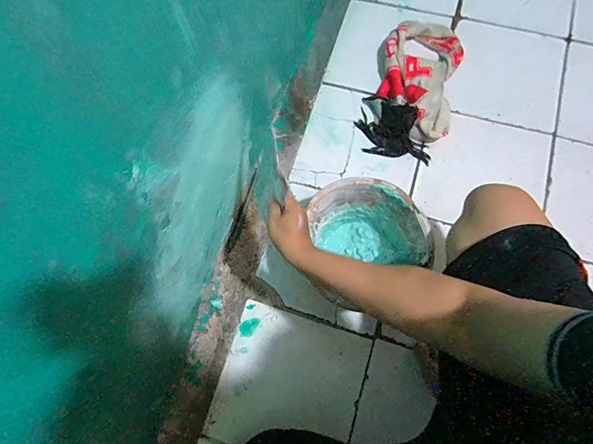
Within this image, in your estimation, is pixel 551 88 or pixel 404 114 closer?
pixel 404 114

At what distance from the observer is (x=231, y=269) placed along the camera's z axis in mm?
813

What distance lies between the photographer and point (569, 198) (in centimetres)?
96.2

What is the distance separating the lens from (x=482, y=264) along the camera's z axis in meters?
0.561

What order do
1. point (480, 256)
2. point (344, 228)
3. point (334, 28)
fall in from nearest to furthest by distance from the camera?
point (480, 256)
point (344, 228)
point (334, 28)

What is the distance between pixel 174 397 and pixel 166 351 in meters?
0.100

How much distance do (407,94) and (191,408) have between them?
2.959ft

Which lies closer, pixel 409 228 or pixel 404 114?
pixel 409 228

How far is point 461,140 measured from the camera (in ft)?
2.878

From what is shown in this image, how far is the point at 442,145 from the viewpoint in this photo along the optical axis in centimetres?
86.5

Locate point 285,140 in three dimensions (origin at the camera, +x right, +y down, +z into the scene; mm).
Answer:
(-29, -209, 886)

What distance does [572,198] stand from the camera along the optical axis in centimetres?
96.1

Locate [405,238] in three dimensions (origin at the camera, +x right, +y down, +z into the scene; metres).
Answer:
(0.225, 0.035, 0.723)

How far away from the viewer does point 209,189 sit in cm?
61.1

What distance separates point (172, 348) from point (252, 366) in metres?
0.184

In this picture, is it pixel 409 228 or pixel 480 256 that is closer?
pixel 480 256

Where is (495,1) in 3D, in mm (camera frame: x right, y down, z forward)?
(680, -756, 1198)

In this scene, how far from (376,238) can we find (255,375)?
1.339 feet

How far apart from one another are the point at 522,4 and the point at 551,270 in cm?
99.0

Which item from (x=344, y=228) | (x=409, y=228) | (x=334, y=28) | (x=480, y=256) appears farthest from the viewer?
(x=334, y=28)

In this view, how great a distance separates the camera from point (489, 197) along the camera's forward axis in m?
0.573

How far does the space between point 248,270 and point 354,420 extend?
1.289 ft

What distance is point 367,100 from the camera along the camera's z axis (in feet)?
2.993
